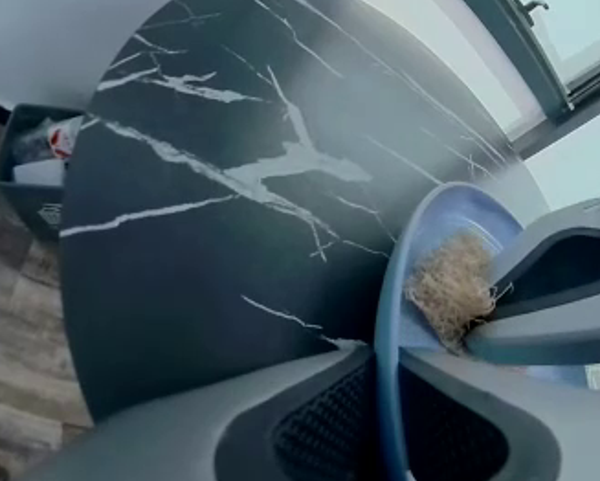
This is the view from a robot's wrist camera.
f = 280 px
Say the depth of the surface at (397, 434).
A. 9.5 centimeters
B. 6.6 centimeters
A. 9.5 centimeters
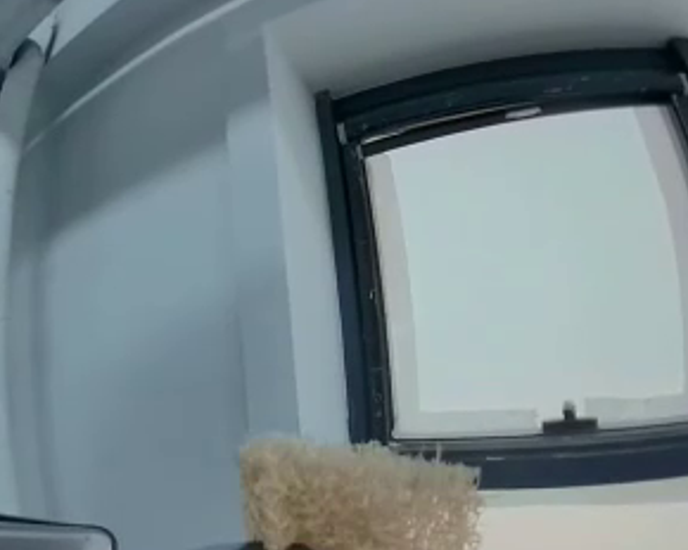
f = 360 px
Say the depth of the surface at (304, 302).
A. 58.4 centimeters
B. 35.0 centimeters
A. 58.4 centimeters
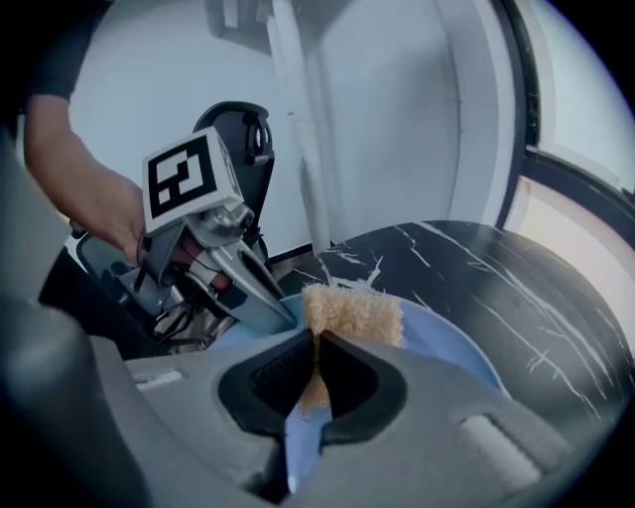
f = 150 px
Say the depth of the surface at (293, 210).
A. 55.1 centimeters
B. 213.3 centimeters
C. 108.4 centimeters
C. 108.4 centimeters
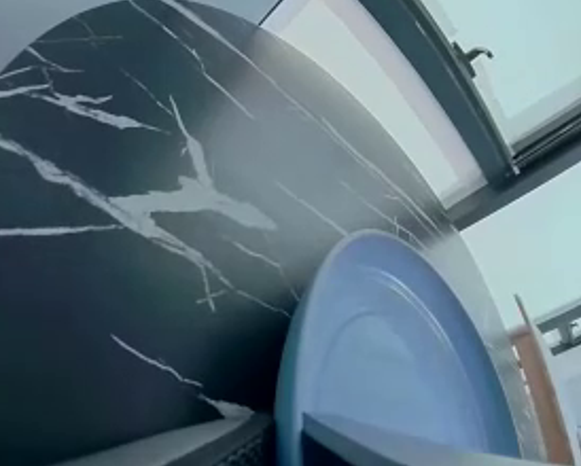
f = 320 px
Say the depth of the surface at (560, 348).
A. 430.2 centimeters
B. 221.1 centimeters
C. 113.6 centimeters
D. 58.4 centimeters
B. 221.1 centimeters
